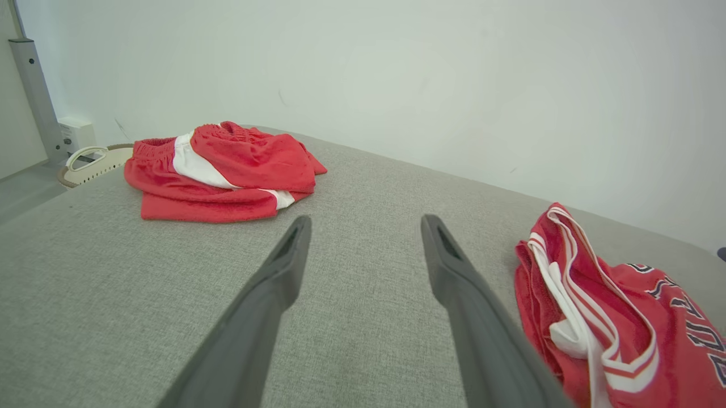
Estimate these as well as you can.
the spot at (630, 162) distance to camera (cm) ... 56.8
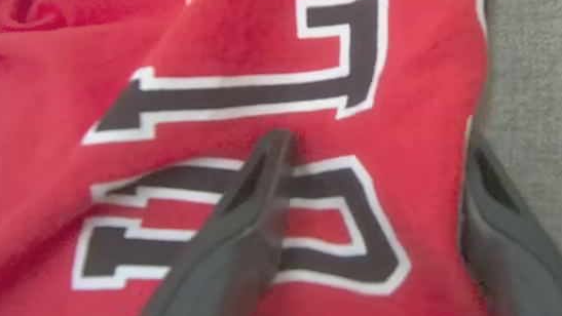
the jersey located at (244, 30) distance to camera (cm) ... 9.8
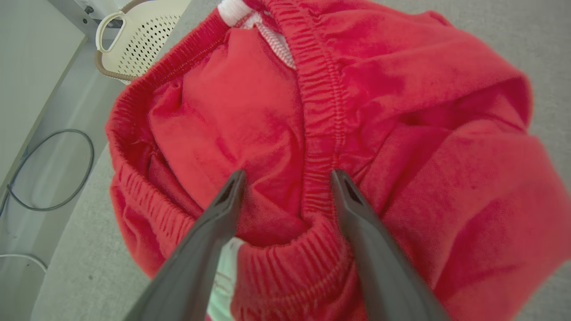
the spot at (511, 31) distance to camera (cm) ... 10.2
